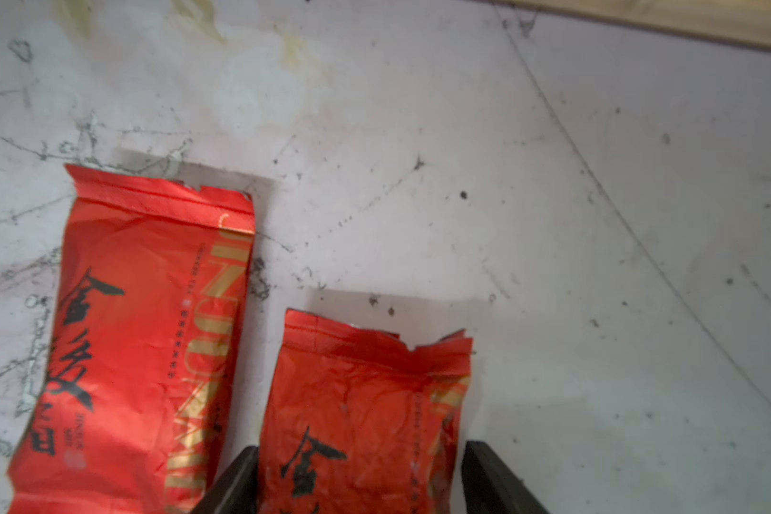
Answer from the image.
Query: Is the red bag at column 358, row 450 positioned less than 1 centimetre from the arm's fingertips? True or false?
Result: false
